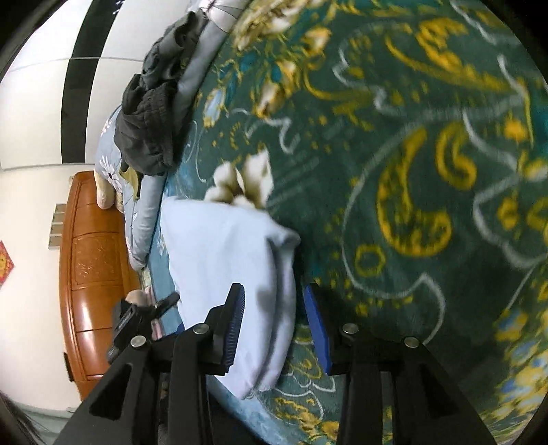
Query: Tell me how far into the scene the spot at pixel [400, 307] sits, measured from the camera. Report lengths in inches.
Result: About 3.5 inches.
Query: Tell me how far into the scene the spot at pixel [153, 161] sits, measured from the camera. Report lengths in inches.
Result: About 14.1 inches.
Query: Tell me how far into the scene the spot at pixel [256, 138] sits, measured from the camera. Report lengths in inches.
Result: About 6.8 inches.
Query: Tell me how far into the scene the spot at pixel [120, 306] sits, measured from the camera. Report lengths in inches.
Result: About 11.5 inches.
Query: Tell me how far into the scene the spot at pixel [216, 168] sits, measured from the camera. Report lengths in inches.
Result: About 9.4 inches.
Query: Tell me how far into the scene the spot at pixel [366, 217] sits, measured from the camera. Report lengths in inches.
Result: About 4.0 inches.
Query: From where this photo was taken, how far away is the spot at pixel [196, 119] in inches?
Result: About 12.2 inches.
